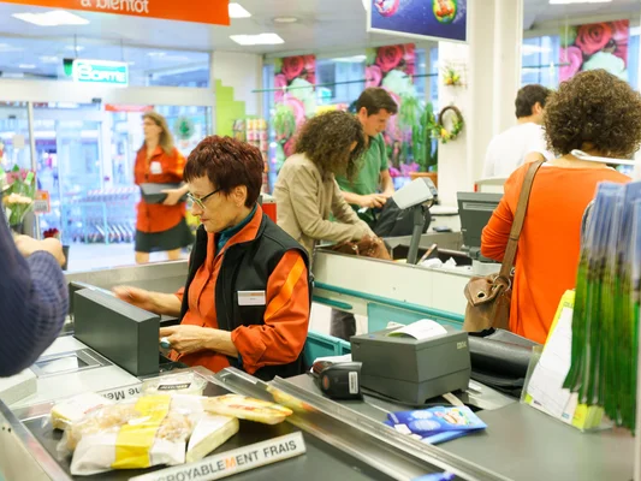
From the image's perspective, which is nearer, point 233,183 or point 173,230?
point 233,183

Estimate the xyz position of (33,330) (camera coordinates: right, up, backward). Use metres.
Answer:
(-0.43, -0.13, -1.08)

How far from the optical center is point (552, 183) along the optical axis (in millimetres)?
2216

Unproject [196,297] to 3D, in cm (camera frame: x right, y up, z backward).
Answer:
(-42, -20, -247)

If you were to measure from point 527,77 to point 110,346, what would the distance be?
7956mm

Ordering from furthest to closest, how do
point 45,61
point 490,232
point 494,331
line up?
point 45,61 → point 490,232 → point 494,331

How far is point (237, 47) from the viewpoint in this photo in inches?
465

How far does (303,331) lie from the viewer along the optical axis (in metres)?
2.31

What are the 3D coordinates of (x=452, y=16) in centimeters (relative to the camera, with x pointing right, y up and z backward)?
(95, 161, -521)

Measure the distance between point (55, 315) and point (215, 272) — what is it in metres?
1.29

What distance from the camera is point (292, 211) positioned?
3953 millimetres

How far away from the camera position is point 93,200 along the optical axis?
34.3ft

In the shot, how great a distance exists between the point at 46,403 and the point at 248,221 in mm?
896

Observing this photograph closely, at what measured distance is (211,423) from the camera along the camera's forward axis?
140 cm

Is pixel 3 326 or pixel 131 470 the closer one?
pixel 3 326

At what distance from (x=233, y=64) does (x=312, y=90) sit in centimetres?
187

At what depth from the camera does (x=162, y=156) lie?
6892mm

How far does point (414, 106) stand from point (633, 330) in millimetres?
8783

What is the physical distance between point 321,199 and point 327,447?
2.63m

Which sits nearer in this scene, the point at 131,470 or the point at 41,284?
the point at 41,284

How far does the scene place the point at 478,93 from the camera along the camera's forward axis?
21.1 feet

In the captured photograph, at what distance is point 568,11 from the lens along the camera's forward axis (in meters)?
8.65

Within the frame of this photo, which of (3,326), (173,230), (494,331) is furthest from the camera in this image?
(173,230)
